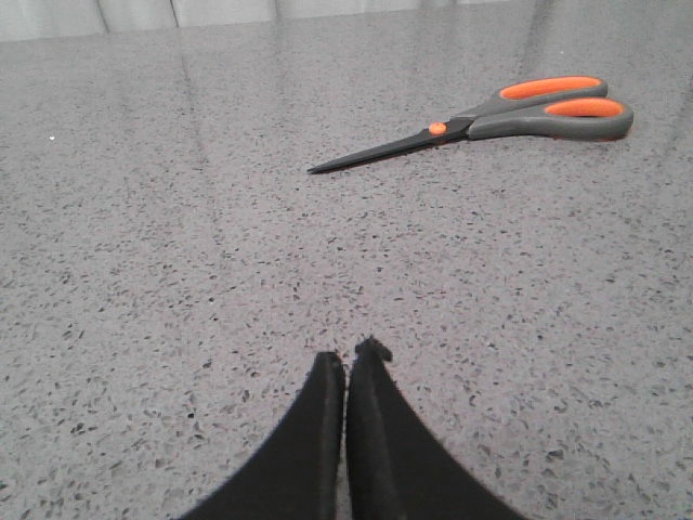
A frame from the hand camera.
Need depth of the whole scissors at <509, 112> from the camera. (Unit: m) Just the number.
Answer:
0.319
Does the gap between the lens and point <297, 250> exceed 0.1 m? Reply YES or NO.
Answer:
YES
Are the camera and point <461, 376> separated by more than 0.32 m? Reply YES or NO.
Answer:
NO
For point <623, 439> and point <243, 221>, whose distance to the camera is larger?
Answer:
point <243, 221>
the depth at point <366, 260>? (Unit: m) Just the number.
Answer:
0.224
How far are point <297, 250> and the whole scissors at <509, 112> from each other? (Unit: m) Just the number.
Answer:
0.168
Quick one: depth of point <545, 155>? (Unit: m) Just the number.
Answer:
0.293
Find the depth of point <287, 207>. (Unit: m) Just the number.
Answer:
0.262
